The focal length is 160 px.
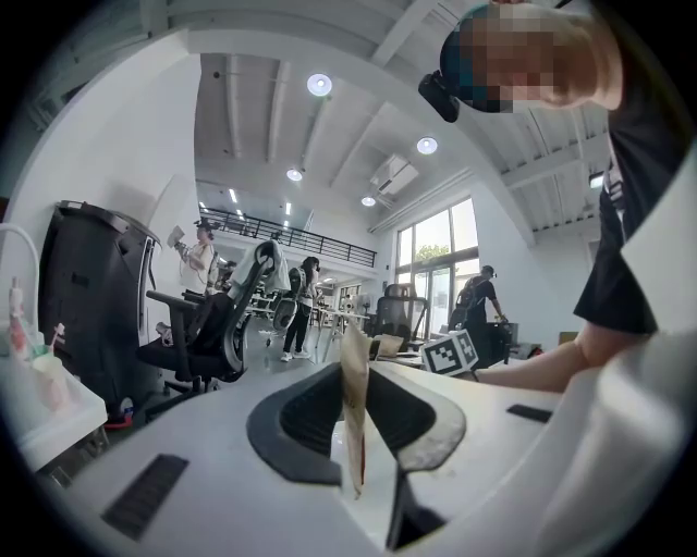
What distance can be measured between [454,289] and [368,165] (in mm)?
4880

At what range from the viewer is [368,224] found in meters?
6.941

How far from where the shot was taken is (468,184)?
362.8 cm

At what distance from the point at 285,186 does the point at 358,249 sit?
3.886 meters

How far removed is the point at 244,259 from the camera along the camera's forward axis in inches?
32.60

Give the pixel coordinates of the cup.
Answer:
[48, 381]

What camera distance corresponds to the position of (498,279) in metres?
2.848

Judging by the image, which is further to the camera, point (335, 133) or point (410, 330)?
point (335, 133)

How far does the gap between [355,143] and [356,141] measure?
8.2cm

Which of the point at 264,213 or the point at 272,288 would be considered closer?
the point at 272,288

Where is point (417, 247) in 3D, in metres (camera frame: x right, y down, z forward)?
(2.323, -1.087, 5.374)

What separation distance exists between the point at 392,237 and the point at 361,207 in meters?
2.098

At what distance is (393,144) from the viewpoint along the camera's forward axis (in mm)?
4039

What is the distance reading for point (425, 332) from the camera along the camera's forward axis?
457.3 centimetres

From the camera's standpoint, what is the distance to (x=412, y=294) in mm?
1535

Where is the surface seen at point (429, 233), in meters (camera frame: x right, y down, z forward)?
(2.617, -1.509, 5.004)

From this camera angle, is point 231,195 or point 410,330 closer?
point 410,330

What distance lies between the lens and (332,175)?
5754 mm
